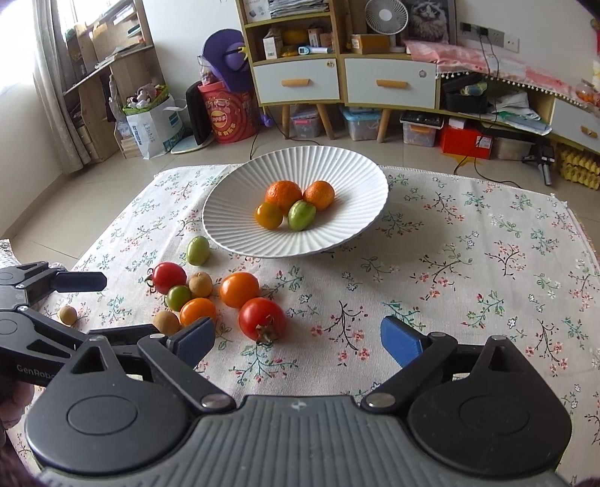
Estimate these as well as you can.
**Question:** I'd like to know the distance between the surface at (392, 76) and the surface at (492, 244). [meters] No need to be exact. Tell me briefly.
**Answer:** 0.91 meters or so.

**Question:** Need depth of the surface at (392, 76) from the camera. [meters] No need to be exact. Answer in a sentence.
**Answer:** I'd estimate 0.86 meters.

**Question:** Where along the depth axis is the surface at (228, 220), counting from the camera, in meters? No need to be exact. Tell me briefly.
**Answer:** About 0.31 meters from the camera.

**Question:** Estimate depth: the surface at (316, 135). [meters] No need to be exact. Tell me briefly.
**Answer:** Somewhere near 1.22 meters.

**Question:** Estimate how far from the lens the surface at (424, 359) is. [meters] No need to be exact. Tell me briefly.
**Answer:** 0.07 meters or so.

**Question:** Can you tell me whether the surface at (492, 244) or the surface at (243, 104) is closer to the camera? Answer in a sentence.
**Answer:** Pretty sure it's the surface at (492, 244).

**Question:** the depth at the surface at (471, 212), in meters? No need to be exact. Tell me briefly.
**Answer:** Depth: 0.30 meters.

**Question:** How far is the surface at (243, 104) from the surface at (424, 359), in meters? No need to be exact. Tell me briefly.
**Answer:** Roughly 1.43 meters in a straight line.

